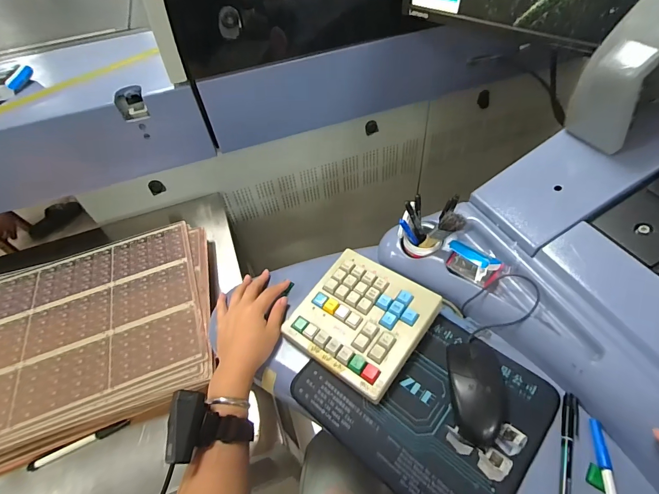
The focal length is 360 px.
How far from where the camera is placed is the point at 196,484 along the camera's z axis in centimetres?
37.5

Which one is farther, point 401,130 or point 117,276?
point 401,130

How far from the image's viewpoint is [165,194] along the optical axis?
2.764ft

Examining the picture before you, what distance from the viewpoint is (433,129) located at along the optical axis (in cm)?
98.7

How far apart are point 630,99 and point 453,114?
1.996 feet

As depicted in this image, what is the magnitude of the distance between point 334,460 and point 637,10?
71.3cm

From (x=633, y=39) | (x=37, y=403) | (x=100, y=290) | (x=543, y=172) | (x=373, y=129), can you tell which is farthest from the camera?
(x=373, y=129)

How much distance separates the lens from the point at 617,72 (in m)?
0.388

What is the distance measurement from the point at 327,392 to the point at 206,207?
734 millimetres

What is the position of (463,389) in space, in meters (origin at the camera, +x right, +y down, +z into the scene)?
(0.150, 0.159, 0.399)

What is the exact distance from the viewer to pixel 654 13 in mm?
360

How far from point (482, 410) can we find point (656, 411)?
0.156 m

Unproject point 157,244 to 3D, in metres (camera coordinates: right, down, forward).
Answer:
(-0.352, -0.004, 0.732)

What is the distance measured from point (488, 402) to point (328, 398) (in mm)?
182

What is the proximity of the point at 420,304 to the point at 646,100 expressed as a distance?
0.383 m

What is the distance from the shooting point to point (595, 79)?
41.3cm

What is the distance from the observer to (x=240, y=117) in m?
0.741

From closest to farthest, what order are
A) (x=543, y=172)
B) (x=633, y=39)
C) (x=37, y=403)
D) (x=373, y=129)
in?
(x=633, y=39) → (x=543, y=172) → (x=37, y=403) → (x=373, y=129)

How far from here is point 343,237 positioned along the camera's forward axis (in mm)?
1142

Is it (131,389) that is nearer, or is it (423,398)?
(423,398)

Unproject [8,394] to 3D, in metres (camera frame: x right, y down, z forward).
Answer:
(-0.489, 0.225, 0.544)

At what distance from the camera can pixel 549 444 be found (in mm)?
382
